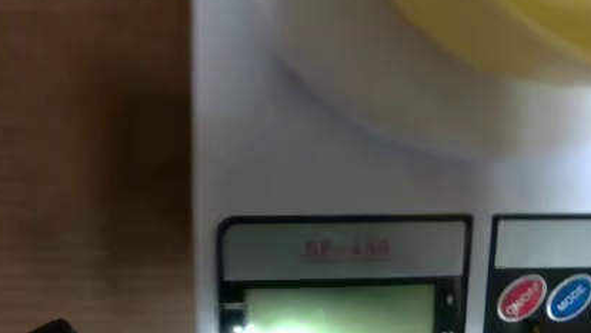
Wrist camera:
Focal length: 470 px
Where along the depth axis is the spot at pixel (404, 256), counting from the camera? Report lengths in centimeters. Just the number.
12.2
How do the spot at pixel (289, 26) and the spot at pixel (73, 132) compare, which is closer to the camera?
spot at pixel (289, 26)
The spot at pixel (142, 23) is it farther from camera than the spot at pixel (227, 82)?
Yes
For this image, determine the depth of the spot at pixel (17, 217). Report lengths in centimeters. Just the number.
13.5
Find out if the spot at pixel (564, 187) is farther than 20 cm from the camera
No
